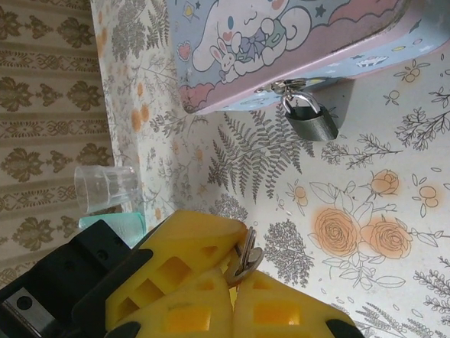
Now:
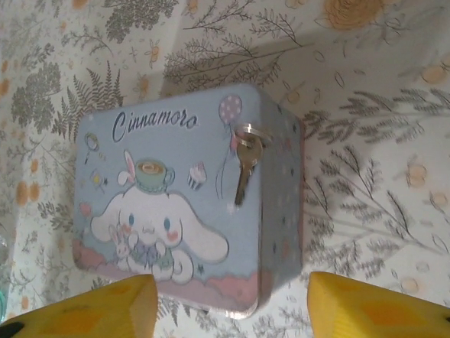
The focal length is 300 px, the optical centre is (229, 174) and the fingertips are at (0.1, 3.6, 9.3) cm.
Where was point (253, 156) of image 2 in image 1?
out of view
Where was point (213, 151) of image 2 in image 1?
out of view
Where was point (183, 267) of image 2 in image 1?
[298, 25]
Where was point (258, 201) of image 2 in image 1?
out of view
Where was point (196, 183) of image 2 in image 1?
out of view
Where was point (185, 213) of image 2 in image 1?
out of view
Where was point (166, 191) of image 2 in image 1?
out of view
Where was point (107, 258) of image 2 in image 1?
[214, 82]
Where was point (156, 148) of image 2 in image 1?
out of view
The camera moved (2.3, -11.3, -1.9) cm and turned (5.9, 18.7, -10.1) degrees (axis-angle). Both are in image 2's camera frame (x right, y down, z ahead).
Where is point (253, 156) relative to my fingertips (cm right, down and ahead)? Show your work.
Same point in image 1: out of view, so can't triangulate
Depth ≈ 15.7 cm
Right of the camera = (x - centre x) · depth / focal length = (253 - 229) · 15.7 / 300 = 1.3 cm
Down from the camera = (y - centre y) · depth / focal length = (156 - 174) · 15.7 / 300 = -0.9 cm
From the fingertips = (right, down, depth) - fingertips = (1.3, -0.9, 15.7) - (0.1, 3.6, 9.3) = (1.2, -4.5, 6.4) cm
Would the fingertips close on that exact spot? no
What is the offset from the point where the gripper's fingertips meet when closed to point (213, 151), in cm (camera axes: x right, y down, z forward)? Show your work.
Same point in image 1: out of view, so can't triangulate
Depth ≈ 17.3 cm
Right of the camera = (x - centre x) · depth / focal length = (213 - 229) · 17.3 / 300 = -0.9 cm
Down from the camera = (y - centre y) · depth / focal length = (151 - 174) · 17.3 / 300 = -1.3 cm
From the fingertips = (right, down, depth) - fingertips = (-0.9, -1.3, 17.3) - (0.1, 3.6, 9.3) = (-1.0, -4.9, 8.0) cm
Would the fingertips close on that exact spot? no
